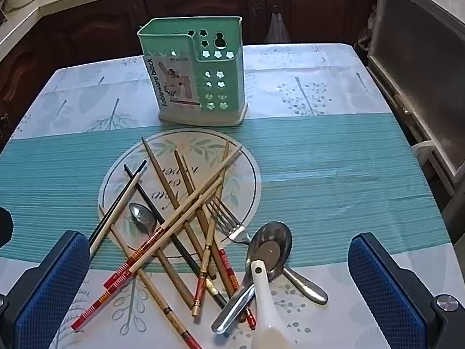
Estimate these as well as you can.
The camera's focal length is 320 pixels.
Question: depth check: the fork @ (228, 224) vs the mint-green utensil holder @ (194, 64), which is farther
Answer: mint-green utensil holder

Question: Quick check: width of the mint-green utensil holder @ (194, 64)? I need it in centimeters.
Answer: 14.5

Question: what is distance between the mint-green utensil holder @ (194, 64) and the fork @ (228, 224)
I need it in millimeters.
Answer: 231

